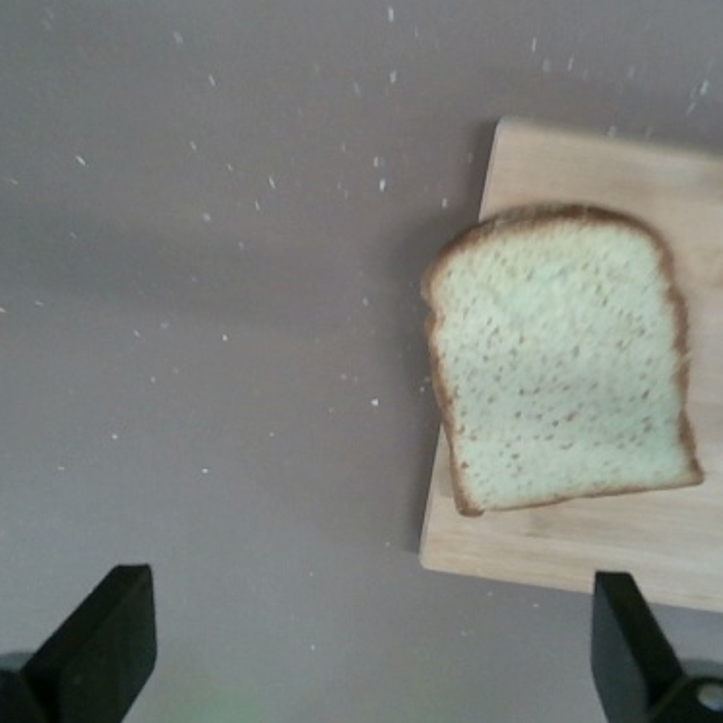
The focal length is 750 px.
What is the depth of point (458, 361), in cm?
32.0
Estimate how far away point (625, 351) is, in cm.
31.2
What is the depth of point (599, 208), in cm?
30.0
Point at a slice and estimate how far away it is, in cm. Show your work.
Position in the image: (565, 357)
Opposite edges: (432, 369), (686, 335)
Apparent size = √((686 - 432)² + (369 - 335)²) = 256 px
Physical size ≈ 10.6 cm
Depth = focal length · physical size / apparent size = 750 · 10.6 / 256 = 31.1 cm
